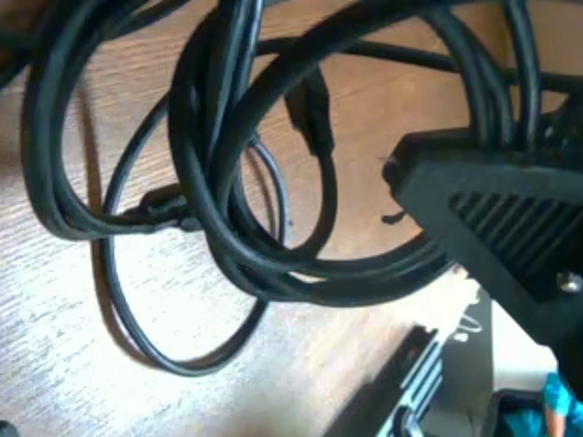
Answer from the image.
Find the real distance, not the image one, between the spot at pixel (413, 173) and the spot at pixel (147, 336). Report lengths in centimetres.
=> ~16.8 centimetres
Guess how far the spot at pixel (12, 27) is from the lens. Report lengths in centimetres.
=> ~21.9 centimetres
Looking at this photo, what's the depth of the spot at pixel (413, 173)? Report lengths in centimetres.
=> ~15.7 centimetres
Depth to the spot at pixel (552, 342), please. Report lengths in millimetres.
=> ~185 millimetres
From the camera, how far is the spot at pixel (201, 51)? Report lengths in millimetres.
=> ~118 millimetres
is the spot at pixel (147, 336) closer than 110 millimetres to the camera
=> nope
